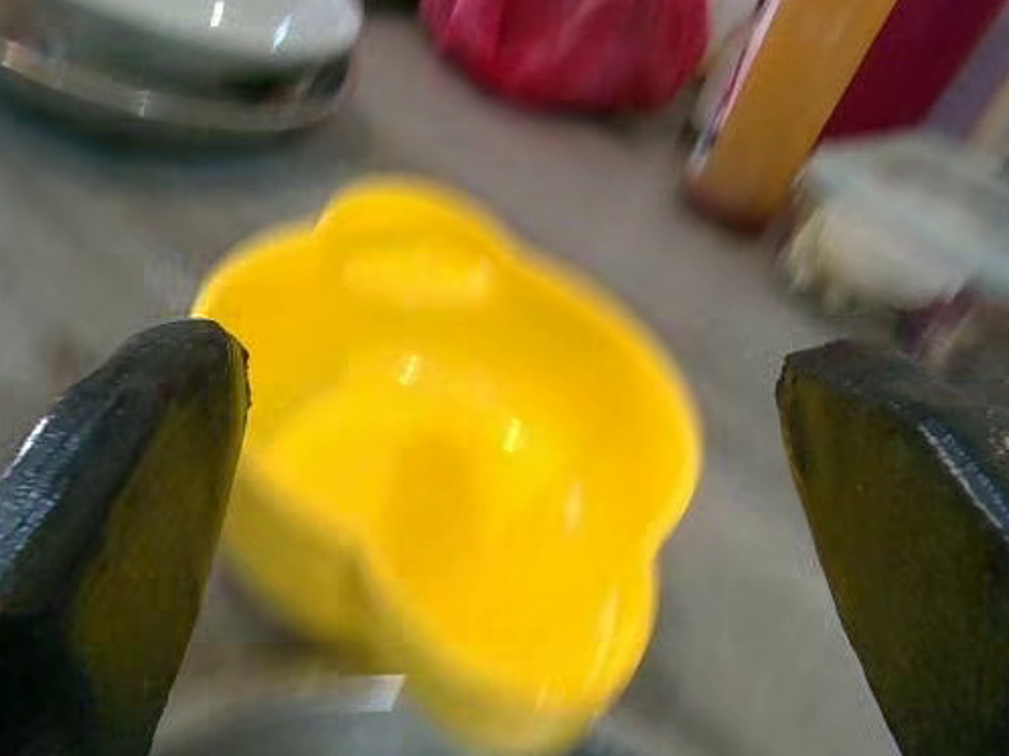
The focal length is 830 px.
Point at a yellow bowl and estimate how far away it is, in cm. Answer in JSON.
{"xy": [471, 467], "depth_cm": 21.3}
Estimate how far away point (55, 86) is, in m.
0.28
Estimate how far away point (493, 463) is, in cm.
21.5
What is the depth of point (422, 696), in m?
0.13
